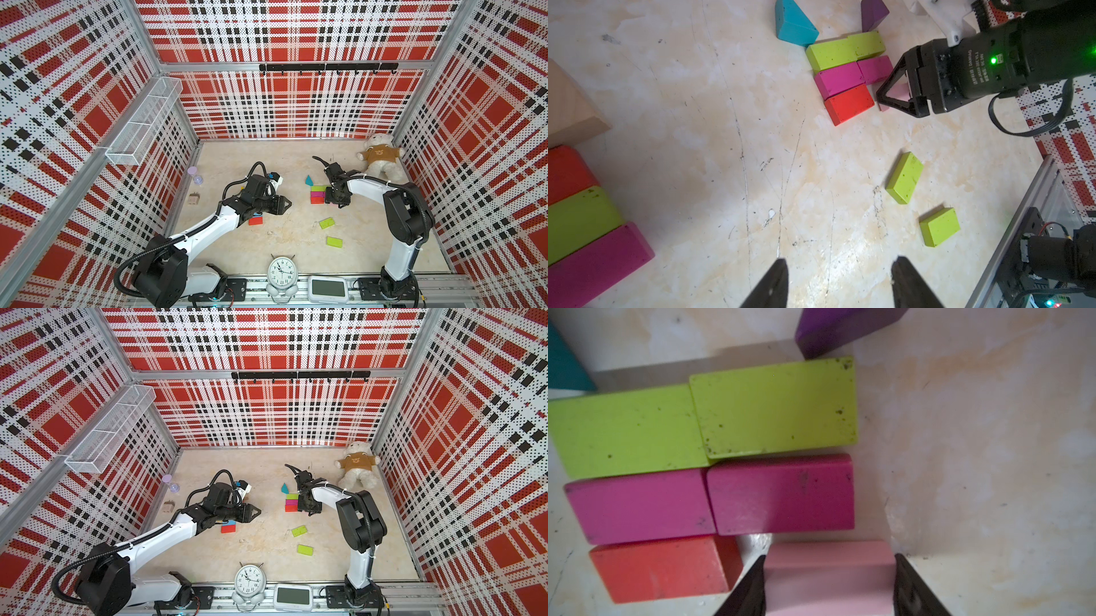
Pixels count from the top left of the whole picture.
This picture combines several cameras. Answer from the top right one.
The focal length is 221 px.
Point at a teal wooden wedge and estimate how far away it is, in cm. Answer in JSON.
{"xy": [794, 19], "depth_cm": 23.1}
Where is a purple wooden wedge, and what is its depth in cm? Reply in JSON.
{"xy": [874, 9], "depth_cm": 30.4}
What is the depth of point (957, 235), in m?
0.327
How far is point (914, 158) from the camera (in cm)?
29.5
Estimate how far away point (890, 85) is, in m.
0.266
